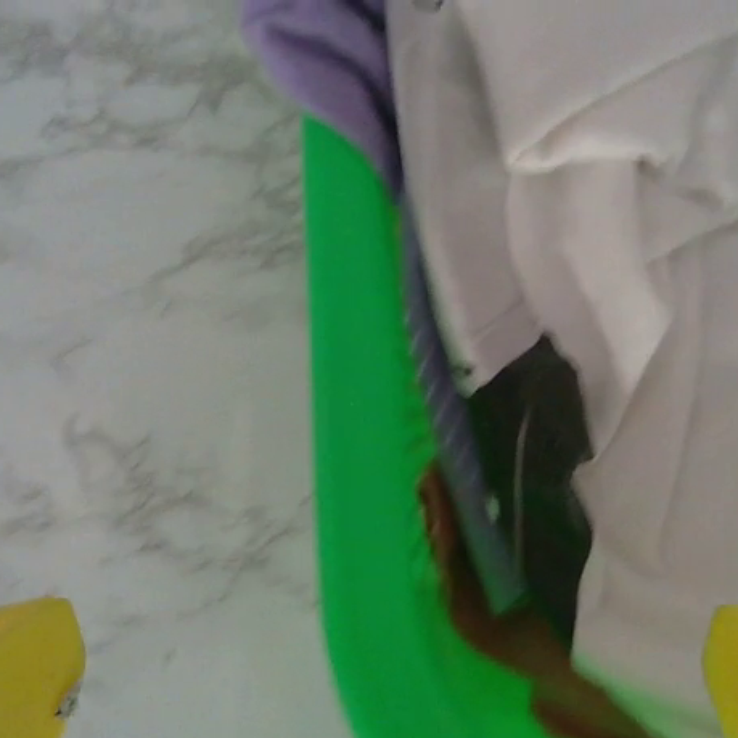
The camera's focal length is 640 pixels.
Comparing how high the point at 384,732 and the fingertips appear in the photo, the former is lower.
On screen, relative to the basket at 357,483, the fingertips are lower.
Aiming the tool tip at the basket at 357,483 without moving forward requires 7 mm left and 5 mm up.
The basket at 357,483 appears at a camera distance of 121 mm.
